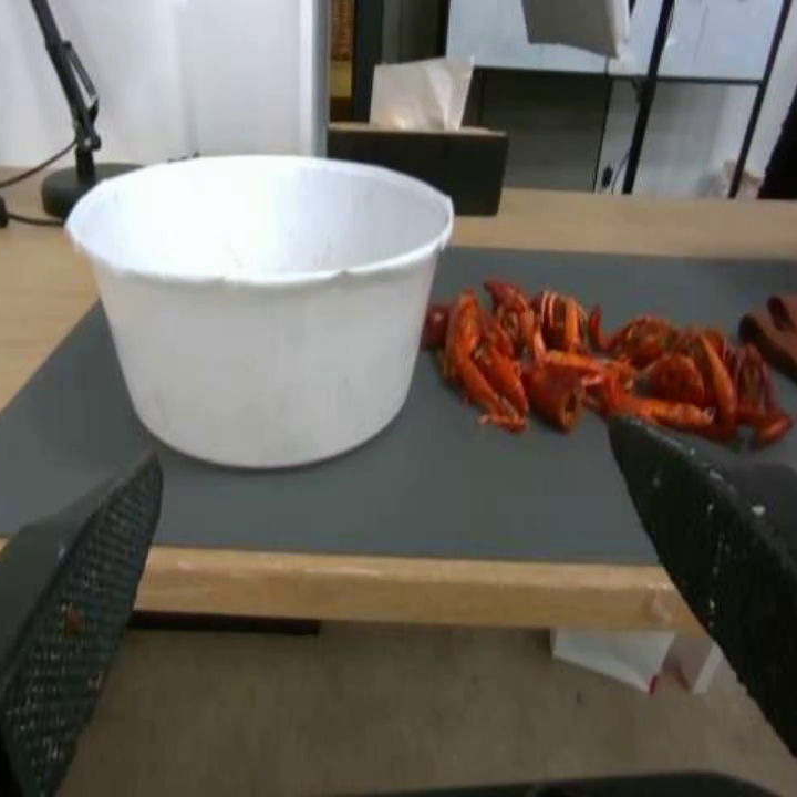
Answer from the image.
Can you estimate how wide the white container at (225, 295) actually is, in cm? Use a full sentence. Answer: The real-world width of the white container at (225, 295) is close to 17.4 cm.
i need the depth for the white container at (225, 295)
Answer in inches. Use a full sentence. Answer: In this image, the depth of the white container at (225, 295) is roughly 10.0 in.
